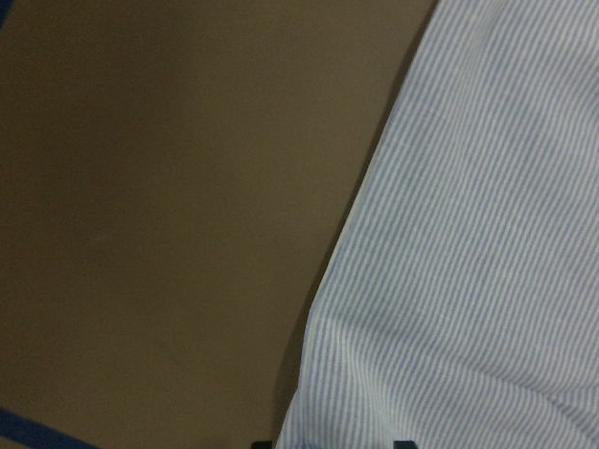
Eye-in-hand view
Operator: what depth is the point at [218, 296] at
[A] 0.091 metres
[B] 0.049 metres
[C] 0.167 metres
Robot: [C] 0.167 metres
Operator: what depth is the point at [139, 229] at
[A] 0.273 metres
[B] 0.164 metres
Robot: [B] 0.164 metres
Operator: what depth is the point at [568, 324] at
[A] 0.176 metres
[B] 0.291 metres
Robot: [A] 0.176 metres
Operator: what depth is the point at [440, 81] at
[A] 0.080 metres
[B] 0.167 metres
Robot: [B] 0.167 metres
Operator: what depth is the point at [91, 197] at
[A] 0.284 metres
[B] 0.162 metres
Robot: [B] 0.162 metres
